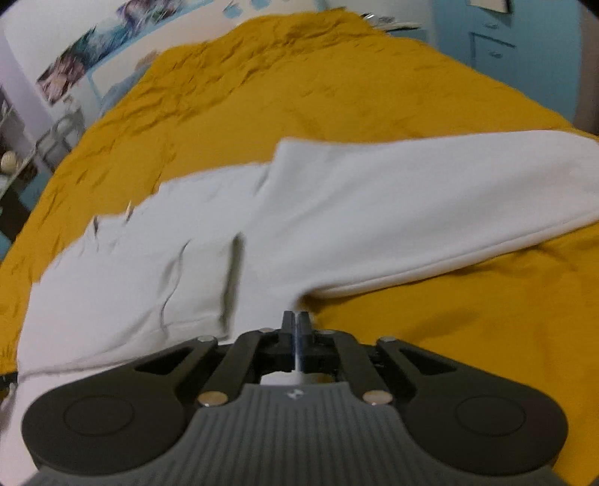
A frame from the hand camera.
**Under 40 cm from the camera, the spot at (x=383, y=221)?**
yep

**Report the depth value at the spot at (x=165, y=42).**
119.4 cm

**distance the spot at (x=144, y=48) and the spot at (x=383, y=221)**
189.1 cm

**Depth reading at the spot at (x=300, y=40)?**
88.1 cm

**Let me know the depth of the spot at (x=144, y=48).**
118.5 cm

**Find the distance between the spot at (x=430, y=258) and the camera.**
16.8 cm

